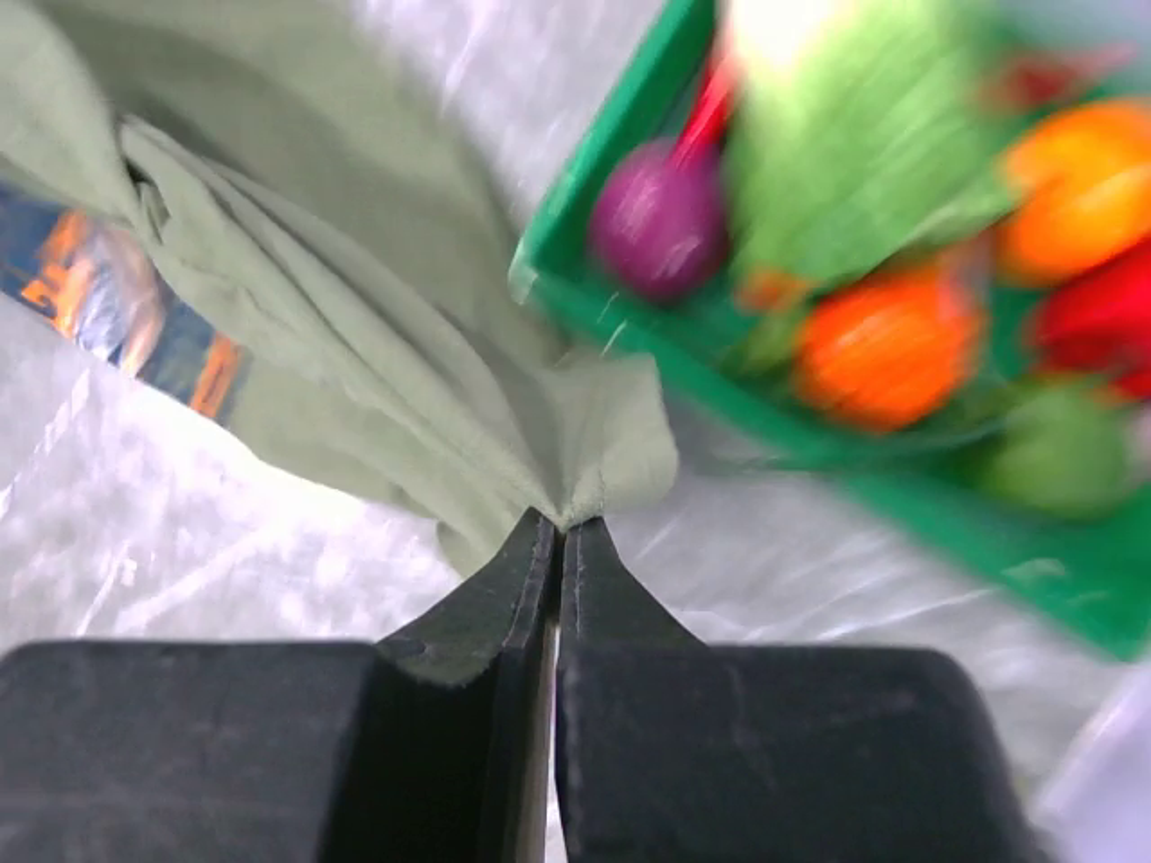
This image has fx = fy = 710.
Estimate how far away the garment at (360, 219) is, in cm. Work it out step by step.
Physical size ≈ 16.0 cm
Endpoints: (232, 338), (452, 135)
Size in pixels = √((452 - 232)² + (338 - 135)²) = 299 px
Distance = focal length · physical size / size in pixels = 710 · 16.0 / 299 = 38.0 cm
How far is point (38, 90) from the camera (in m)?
0.324
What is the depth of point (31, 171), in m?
0.343
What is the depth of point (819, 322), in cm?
35.3
